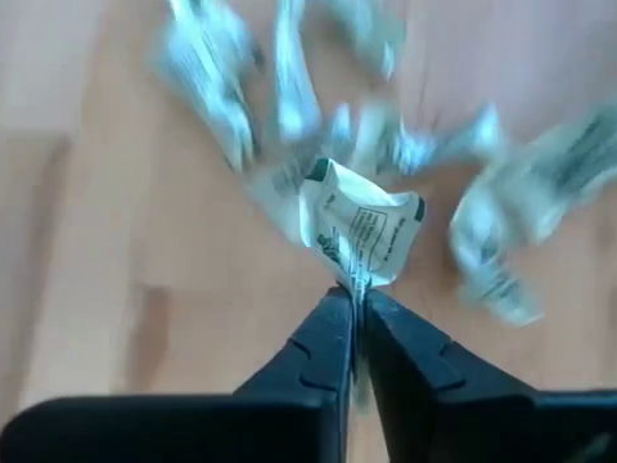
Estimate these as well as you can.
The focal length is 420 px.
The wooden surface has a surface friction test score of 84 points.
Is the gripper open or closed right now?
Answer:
The gripper is closed, with its fingertips pinched together.
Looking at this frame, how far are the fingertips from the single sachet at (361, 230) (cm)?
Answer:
1.9 cm
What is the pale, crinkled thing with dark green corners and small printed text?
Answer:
A crumpled wrapper or sachet
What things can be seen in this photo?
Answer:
Crumpled wrappers, a black gripper, a wooden surface
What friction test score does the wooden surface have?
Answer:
84 points
